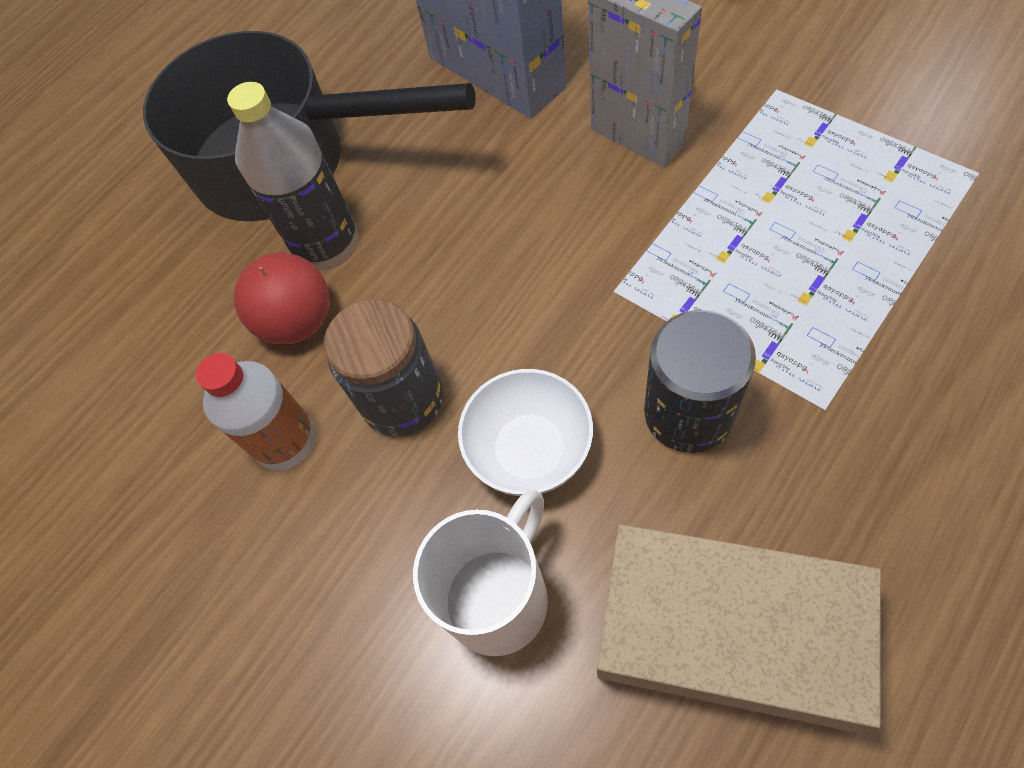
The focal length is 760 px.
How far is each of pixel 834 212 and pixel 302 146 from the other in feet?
1.591

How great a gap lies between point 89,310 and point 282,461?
29.1 centimetres

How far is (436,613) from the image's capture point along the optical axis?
1.694 ft

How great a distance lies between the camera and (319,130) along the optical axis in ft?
2.487

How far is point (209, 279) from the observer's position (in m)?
0.762

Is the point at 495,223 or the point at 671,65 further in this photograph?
the point at 495,223

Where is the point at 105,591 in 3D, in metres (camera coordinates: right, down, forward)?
(-0.336, 0.171, 0.630)

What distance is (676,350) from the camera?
0.547 m

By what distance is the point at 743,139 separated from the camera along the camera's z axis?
2.510ft

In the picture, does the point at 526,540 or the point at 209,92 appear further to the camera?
the point at 209,92

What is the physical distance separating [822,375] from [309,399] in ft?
1.470

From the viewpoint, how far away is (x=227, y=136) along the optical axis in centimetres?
84.2

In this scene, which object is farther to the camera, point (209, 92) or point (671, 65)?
point (209, 92)

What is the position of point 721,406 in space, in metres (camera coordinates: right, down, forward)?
(0.150, 0.016, 0.544)

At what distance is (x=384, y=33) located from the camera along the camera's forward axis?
895mm

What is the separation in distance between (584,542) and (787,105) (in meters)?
0.499

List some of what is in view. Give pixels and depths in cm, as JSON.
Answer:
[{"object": "box", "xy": [744, 628], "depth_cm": 50.4}, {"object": "bowl", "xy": [525, 431], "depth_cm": 64.7}]

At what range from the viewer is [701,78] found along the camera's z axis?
2.651 ft
